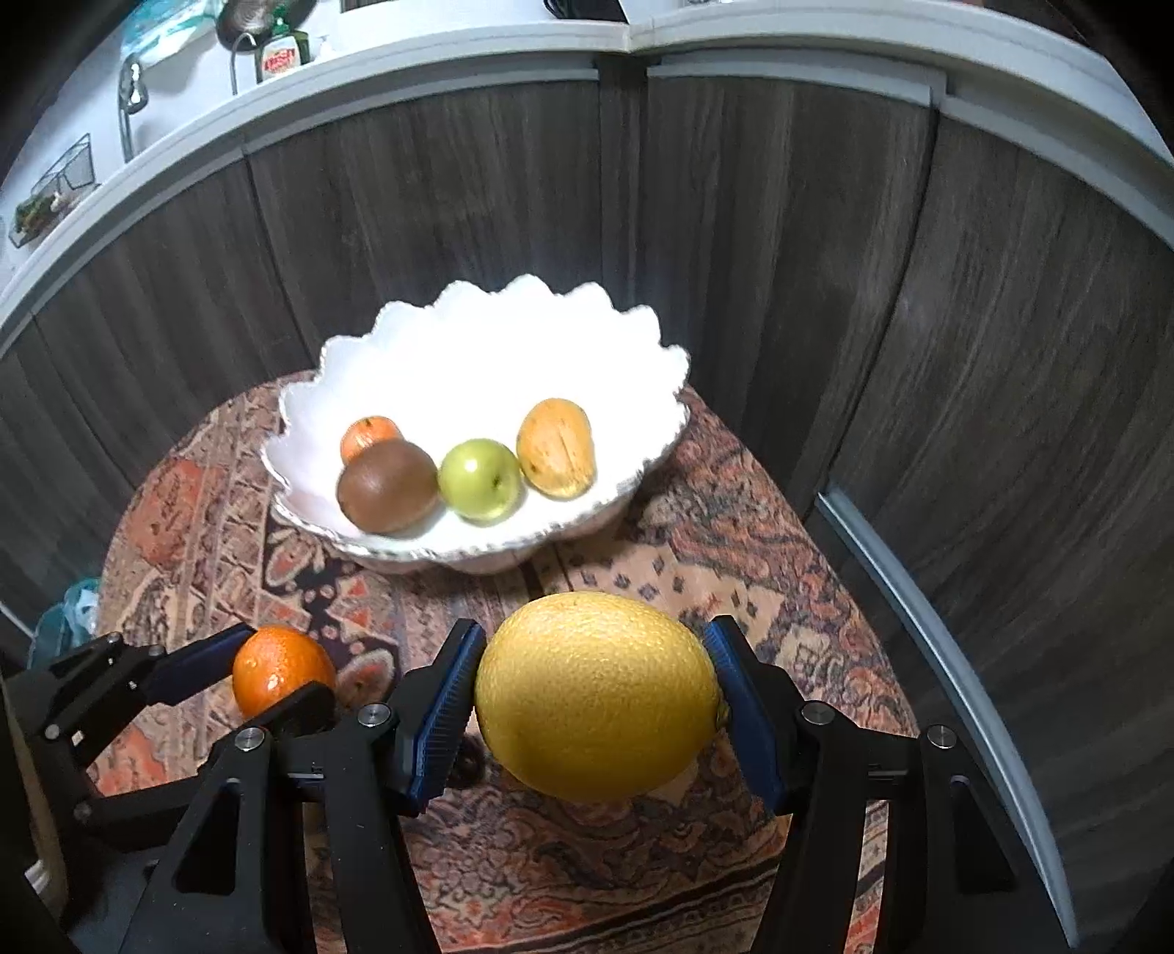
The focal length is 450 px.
Exceeds 1.2 inches in width: the green fruit seen at 478,478? Reply YES or NO. -> YES.
Tell me how far into the scene the bowl seen at 458,369 sits, measured from the camera. Answer in inches. -> It's roughly 14.2 inches from the lens.
How far apart are the bowl seen at 458,369 and the lemon seen at 596,697 in real space, point to point (inches)? -> Close to 13.2 inches.
